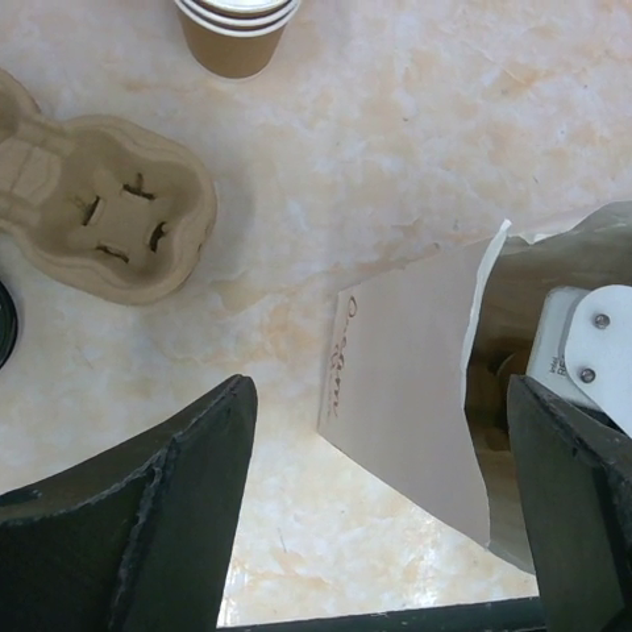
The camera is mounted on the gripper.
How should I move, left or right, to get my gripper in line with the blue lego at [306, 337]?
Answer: I can't spot any blue lego.
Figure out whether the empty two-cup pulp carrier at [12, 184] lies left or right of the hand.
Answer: Left
